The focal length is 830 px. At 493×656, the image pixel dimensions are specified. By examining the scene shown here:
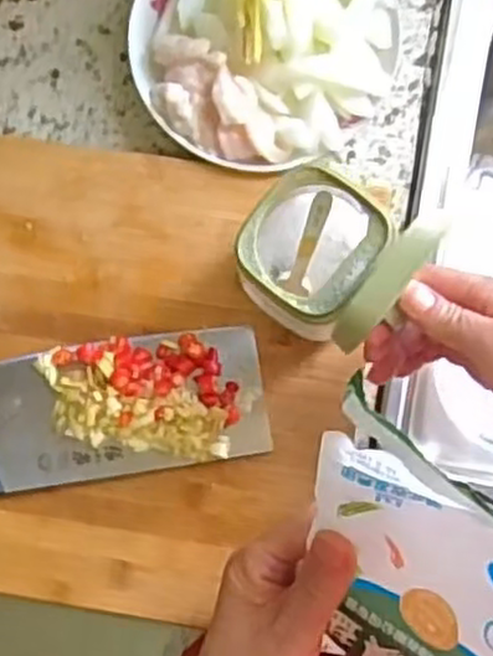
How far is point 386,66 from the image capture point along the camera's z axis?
551 mm

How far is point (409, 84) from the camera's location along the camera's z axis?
572mm

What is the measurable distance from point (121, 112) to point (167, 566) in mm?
305

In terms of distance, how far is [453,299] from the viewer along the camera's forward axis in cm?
42.1

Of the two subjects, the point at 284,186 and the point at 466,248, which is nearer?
the point at 284,186

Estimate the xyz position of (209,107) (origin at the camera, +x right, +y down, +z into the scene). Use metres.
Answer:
(-0.024, -0.136, 0.535)

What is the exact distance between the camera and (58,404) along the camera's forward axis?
19.94 inches

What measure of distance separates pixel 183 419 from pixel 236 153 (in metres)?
0.17

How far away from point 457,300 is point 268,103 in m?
0.20

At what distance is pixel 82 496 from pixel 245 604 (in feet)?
0.64

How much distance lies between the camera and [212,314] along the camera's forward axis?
523 mm

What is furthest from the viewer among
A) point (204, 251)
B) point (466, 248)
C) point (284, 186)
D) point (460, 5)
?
point (466, 248)

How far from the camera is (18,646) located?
127.9 cm

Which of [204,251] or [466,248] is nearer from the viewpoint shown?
[204,251]

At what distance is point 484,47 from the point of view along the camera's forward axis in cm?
58.4

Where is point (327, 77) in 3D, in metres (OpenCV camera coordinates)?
(0.049, -0.153, 0.536)

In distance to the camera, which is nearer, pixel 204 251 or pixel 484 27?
pixel 204 251

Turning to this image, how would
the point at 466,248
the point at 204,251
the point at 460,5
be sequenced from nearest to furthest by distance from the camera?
the point at 204,251
the point at 460,5
the point at 466,248

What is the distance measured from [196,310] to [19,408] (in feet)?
0.42

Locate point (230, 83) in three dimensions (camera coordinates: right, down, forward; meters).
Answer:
(-0.011, -0.149, 0.530)

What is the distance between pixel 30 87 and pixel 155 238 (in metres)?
0.15

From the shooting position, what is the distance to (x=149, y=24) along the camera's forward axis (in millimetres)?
556

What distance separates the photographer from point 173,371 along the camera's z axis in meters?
0.51
